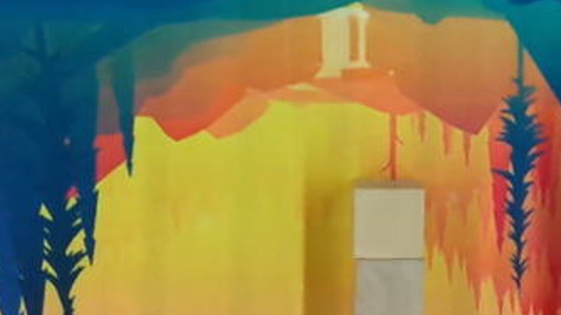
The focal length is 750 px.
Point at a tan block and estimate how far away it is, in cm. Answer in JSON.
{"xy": [389, 200], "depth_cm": 31.2}
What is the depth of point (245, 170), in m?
0.335
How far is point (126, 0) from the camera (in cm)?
32.1
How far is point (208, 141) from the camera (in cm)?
33.2
